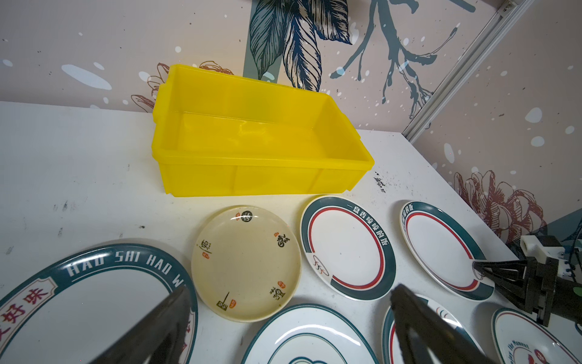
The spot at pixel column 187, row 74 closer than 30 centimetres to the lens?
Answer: nope
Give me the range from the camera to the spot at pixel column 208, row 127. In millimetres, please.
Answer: around 448 millimetres
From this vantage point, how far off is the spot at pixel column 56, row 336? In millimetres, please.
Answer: around 193 millimetres
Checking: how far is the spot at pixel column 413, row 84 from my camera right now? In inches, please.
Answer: around 25.5 inches
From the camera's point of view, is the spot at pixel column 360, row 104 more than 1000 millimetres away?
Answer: nope
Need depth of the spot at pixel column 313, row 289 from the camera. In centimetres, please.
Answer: around 30.1 centimetres
